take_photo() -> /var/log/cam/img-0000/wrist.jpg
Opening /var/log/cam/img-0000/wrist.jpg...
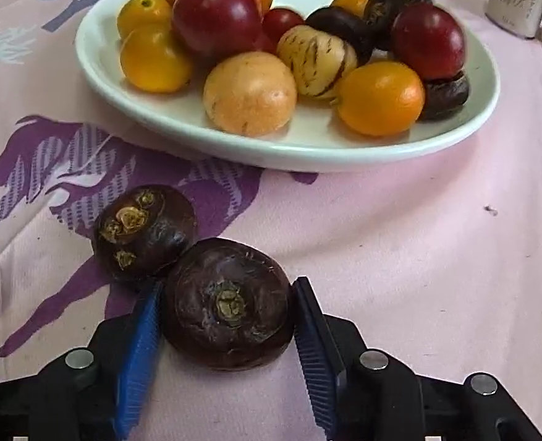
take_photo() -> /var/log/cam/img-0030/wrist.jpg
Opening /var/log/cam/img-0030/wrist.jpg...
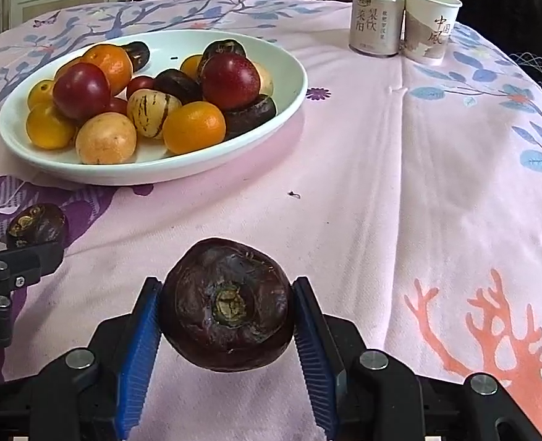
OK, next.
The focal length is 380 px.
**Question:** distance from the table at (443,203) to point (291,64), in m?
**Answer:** 0.173

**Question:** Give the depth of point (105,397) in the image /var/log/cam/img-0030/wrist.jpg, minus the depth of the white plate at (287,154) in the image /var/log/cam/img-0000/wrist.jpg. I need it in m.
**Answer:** -0.061

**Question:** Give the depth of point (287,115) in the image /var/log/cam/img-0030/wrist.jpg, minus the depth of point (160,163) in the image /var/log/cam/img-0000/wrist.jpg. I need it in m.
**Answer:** 0.070

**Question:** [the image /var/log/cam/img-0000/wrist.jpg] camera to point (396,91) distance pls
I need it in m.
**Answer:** 0.152

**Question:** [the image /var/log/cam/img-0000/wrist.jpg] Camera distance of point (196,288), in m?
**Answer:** 0.107

